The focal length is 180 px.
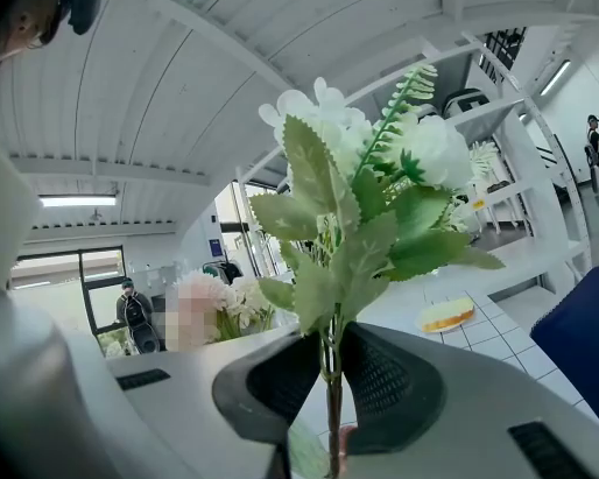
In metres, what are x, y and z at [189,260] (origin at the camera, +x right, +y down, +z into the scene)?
(-2.535, 0.478, 3.813)

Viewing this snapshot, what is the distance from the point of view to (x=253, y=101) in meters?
1.691

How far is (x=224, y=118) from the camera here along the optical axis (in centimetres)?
179.9

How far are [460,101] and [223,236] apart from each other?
5403mm

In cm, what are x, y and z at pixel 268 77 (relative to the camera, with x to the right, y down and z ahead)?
(-34.9, -148.9, 129.4)

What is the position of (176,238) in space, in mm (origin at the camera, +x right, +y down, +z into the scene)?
(-2852, -16, 3773)

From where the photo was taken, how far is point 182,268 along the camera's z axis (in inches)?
142.28

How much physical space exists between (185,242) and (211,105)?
3.248 m

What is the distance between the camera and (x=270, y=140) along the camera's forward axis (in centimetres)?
232.0

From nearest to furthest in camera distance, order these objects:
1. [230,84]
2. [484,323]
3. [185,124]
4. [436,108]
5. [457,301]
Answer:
[484,323], [457,301], [436,108], [230,84], [185,124]

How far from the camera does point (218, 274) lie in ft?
12.965

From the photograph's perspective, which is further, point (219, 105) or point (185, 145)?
point (185, 145)

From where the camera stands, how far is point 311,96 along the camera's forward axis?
1.686 meters

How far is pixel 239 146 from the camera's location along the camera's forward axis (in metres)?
2.305

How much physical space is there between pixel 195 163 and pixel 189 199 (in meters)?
0.995

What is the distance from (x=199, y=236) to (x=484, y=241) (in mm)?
6418

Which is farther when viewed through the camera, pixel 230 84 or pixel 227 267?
pixel 227 267

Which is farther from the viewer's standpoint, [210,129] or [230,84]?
[210,129]

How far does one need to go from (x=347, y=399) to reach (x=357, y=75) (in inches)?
93.79

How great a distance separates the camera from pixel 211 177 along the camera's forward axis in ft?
9.081

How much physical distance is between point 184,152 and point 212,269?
8.685 feet

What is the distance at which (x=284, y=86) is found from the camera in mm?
1440

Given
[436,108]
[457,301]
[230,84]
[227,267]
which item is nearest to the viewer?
[457,301]
